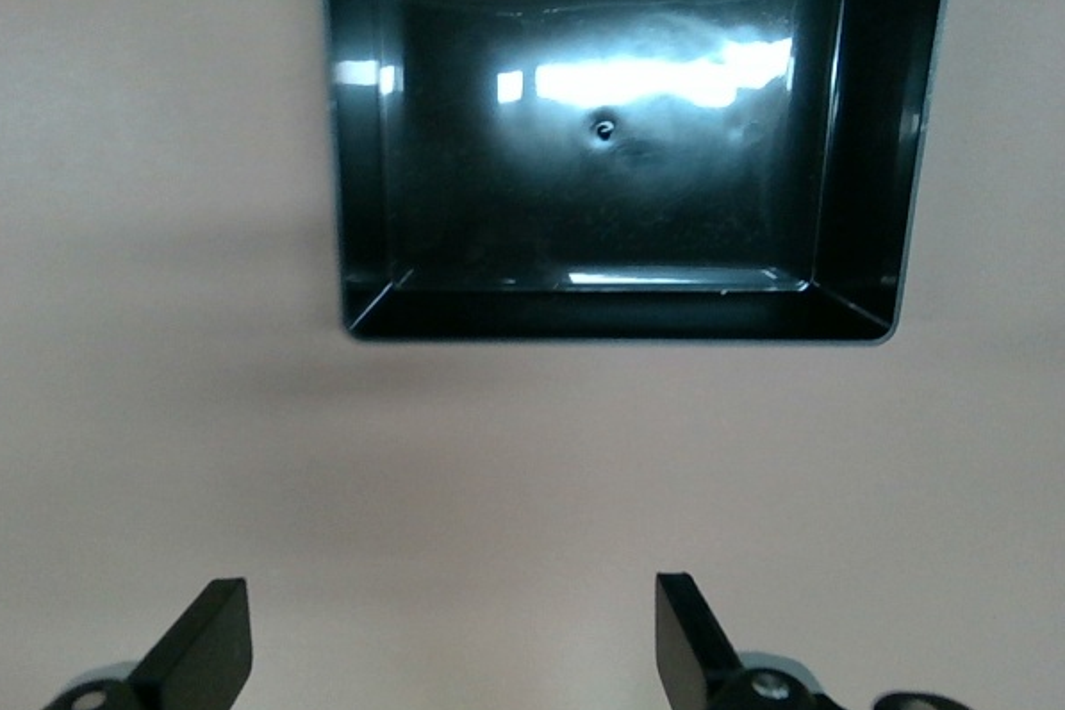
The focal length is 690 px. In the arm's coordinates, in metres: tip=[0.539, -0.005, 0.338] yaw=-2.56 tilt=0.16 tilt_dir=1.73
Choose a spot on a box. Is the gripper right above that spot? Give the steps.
Box: at (609, 313)
Going straight down, the gripper lands at: (507, 304)
Gap right in the picture ≈ 0.067 m
Gap up in the picture ≈ -0.004 m
Picture right, in the arm's axes = (cos(yaw), sin(yaw)) = (cos(-2.56), sin(-2.56)) = (-0.836, -0.549)
Picture up, in the arm's axes = (-sin(yaw), cos(yaw)) = (0.549, -0.836)
Move = gap right × picture right + gap up × picture up = 0.067 × (-0.836, -0.549) + (-0.004) × (0.549, -0.836) = (-0.058, -0.033) m
Target = tip + move = (0.539, -0.005) + (-0.058, -0.033) = (0.481, -0.038) m
Length of the move = √((-0.058)² + (-0.033)²) = 0.067 m
Lined up (within 0.02 m)? 0.067 ≥ 0.02, so no
